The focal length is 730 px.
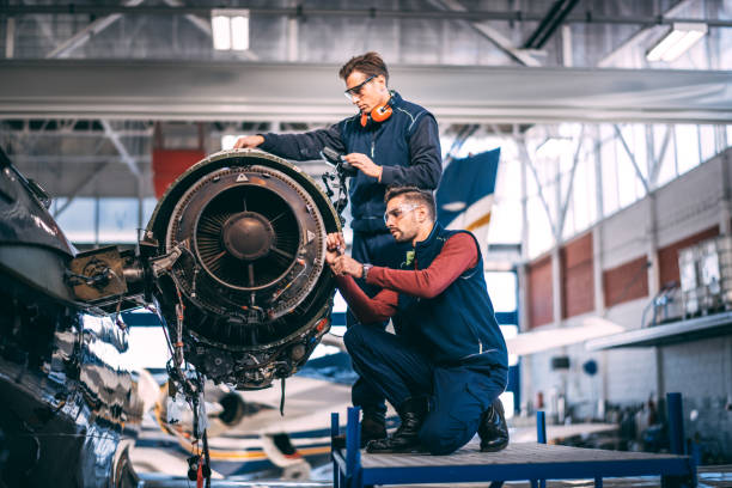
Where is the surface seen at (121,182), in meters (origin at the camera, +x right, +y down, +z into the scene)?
(-8.64, -2.18, 25.70)

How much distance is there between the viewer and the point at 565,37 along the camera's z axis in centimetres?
1162

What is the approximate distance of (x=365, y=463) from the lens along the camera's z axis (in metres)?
2.54

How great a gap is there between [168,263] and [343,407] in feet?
27.8

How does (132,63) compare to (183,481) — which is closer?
(183,481)

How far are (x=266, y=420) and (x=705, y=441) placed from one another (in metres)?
9.78

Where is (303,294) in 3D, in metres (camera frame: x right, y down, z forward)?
(-0.25, 0.20, 2.89)

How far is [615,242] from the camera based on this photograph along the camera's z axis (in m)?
21.0

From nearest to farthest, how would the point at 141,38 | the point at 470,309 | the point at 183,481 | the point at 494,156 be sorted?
the point at 470,309
the point at 183,481
the point at 494,156
the point at 141,38

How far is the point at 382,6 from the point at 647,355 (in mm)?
11092

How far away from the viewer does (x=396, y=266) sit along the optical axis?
3.71 meters

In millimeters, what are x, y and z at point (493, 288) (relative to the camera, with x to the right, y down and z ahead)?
(5018, 1767, 28656)

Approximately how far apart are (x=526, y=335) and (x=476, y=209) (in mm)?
4669

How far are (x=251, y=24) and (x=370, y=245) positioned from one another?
1519cm

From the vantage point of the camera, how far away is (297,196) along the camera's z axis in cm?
295

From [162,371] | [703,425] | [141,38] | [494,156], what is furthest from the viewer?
[141,38]

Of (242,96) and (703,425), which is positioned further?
(703,425)

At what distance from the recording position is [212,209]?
2914 mm

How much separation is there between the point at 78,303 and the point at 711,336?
14.9m

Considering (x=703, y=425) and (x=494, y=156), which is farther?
(x=703, y=425)

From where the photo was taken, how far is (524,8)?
60.2 feet

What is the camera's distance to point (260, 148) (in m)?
3.70

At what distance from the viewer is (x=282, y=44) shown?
1800cm
